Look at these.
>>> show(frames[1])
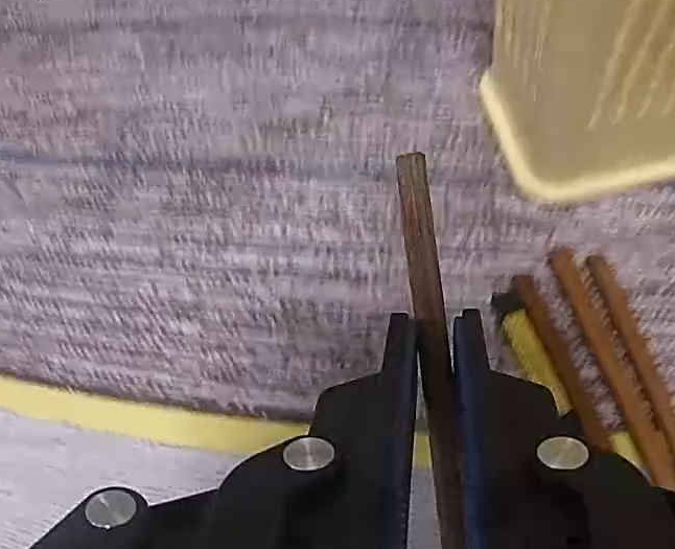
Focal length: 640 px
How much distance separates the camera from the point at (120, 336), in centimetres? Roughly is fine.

20

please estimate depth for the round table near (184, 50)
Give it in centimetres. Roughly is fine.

26

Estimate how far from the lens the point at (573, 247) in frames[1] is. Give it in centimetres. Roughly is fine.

20

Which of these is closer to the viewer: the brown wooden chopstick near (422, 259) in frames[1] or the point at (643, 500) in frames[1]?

point at (643, 500) in frames[1]

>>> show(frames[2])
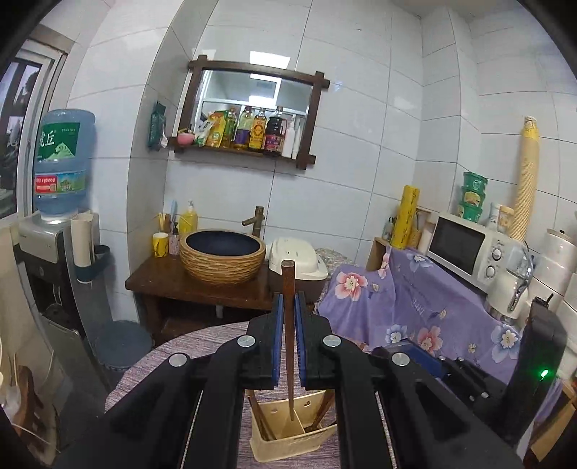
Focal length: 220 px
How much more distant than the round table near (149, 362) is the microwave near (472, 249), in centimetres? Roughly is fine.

29

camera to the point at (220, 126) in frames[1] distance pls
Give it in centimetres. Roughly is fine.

23

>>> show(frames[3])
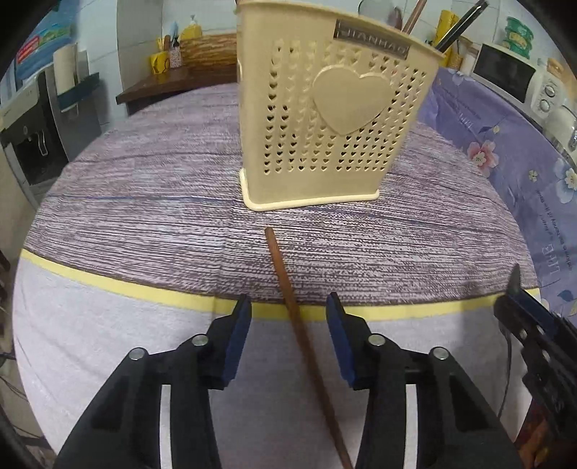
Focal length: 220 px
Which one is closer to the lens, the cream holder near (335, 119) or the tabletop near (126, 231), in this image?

cream holder

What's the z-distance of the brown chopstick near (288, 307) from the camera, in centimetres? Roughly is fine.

14

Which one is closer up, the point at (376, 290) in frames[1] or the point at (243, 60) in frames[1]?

point at (376, 290) in frames[1]

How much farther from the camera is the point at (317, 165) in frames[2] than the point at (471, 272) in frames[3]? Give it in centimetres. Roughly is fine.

100

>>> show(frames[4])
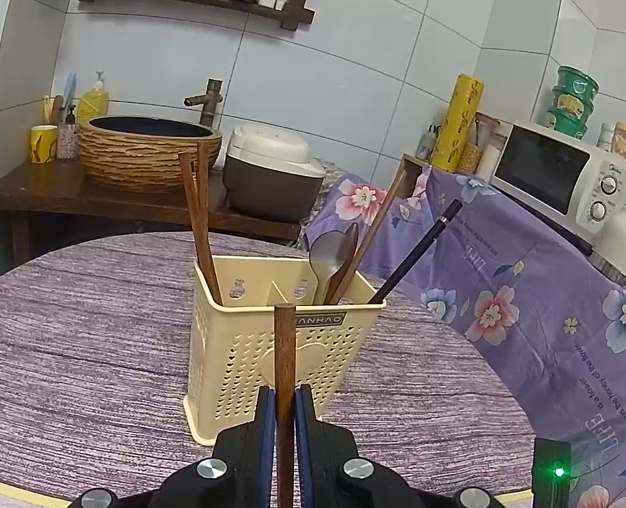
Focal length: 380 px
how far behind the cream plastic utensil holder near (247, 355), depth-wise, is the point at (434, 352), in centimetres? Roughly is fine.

29

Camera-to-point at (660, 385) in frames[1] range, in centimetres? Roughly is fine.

17

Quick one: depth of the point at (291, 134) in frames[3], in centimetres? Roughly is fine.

13

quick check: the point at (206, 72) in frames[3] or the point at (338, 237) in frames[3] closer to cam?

point at (338, 237) in frames[3]

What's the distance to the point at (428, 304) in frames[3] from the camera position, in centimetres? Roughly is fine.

15

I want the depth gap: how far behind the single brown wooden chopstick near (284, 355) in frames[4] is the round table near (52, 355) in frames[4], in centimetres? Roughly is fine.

20

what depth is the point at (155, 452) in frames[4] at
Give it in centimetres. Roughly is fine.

27

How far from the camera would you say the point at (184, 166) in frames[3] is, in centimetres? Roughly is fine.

21

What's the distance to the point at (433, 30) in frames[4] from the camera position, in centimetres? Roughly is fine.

121

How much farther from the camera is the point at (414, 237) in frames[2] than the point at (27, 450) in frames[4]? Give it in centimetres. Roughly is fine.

91

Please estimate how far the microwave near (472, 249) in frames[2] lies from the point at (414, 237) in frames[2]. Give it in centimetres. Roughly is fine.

43

